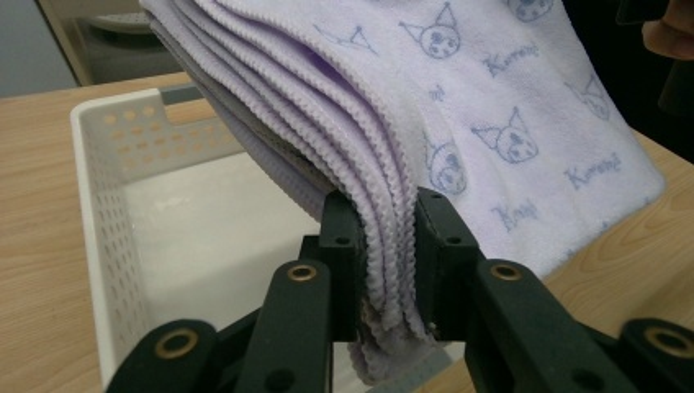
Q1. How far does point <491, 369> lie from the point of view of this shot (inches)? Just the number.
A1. 2.6

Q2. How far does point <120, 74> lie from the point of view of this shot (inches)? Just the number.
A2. 58.2

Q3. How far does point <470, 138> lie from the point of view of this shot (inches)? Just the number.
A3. 5.6

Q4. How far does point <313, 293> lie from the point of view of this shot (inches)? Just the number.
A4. 2.5

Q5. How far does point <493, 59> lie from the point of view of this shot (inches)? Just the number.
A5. 6.5

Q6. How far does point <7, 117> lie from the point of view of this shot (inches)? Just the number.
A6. 15.0

